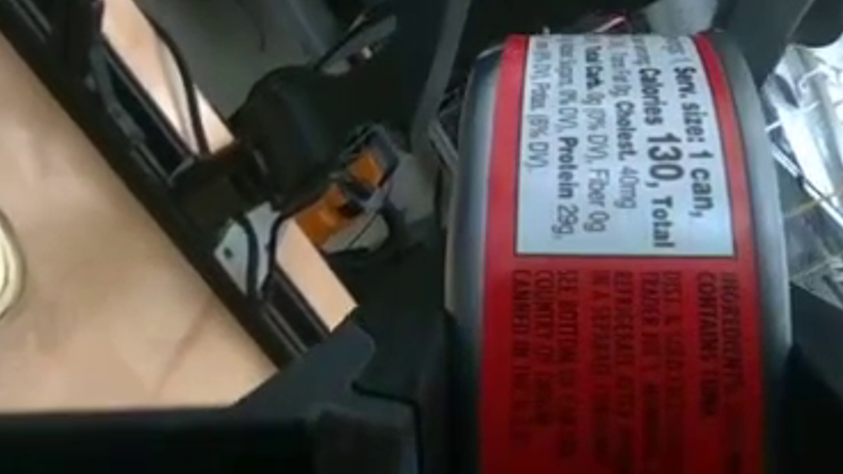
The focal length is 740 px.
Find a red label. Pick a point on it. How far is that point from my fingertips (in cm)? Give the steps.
Where the fingertips would meet: at (588, 261), depth ≈ 10.9 cm
Red label: at (621, 362), depth ≈ 7.3 cm
Ahead = object depth - fingertip depth = 7.3 - 10.9 = -3.6 cm
Right of the fingertips ≈ 0.0 cm
Down from the fingertips ≈ 0.4 cm
Total distance = √(ahead² + right² + down²) = √((-3.6)² + 0.0² + 0.4²) = 3.6 cm
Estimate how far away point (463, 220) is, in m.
0.080
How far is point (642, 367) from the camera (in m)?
0.073
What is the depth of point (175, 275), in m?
0.553
